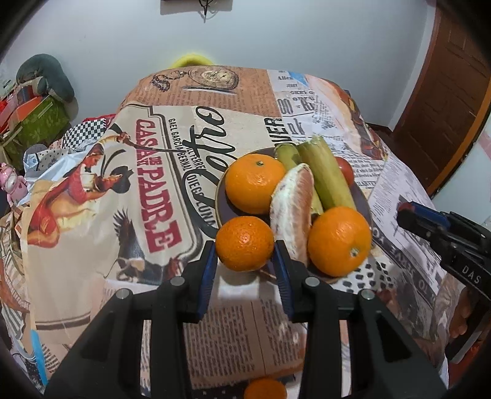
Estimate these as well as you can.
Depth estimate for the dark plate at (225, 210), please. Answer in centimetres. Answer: 19.7
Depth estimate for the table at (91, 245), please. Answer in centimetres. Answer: 15.1
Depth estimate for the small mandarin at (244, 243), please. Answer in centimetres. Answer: 10.4
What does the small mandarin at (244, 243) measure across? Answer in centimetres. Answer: 3.6
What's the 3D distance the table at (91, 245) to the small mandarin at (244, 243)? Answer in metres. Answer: 0.178
